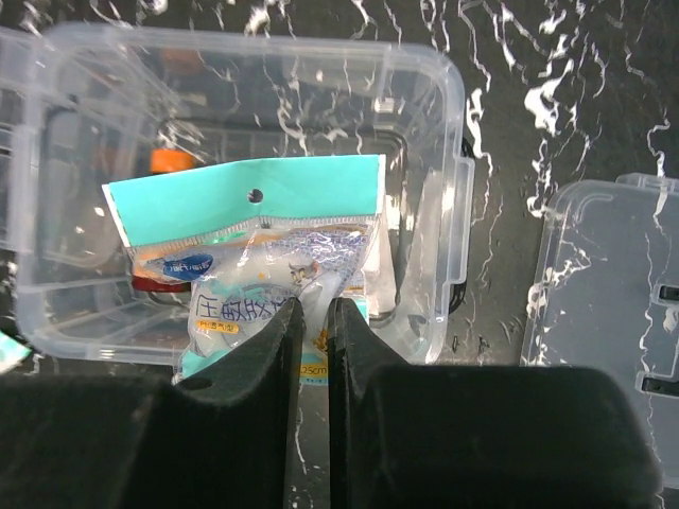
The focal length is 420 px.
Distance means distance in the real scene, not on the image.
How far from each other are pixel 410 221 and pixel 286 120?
12.2 centimetres

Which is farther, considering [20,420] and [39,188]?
[39,188]

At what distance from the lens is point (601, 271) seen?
0.322 meters

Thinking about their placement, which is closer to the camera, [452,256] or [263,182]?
[263,182]

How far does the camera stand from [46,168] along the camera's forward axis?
0.211 meters

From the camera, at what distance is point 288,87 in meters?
0.254

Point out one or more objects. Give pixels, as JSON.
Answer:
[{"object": "teal-topped clear packet", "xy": [256, 227]}]

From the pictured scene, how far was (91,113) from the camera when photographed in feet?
0.794

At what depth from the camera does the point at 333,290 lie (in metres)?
0.143

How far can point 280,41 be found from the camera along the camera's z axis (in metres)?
0.199

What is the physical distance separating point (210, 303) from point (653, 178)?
1.110ft

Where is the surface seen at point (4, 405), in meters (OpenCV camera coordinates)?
(-0.025, 0.011, 0.031)

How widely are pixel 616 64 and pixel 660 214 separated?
12.1 centimetres

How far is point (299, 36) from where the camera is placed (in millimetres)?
320

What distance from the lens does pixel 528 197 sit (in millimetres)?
322

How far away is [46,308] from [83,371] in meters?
0.144

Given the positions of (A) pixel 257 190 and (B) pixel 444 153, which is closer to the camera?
(A) pixel 257 190

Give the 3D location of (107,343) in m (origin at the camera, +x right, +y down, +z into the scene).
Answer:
(-0.118, 0.043, 0.211)
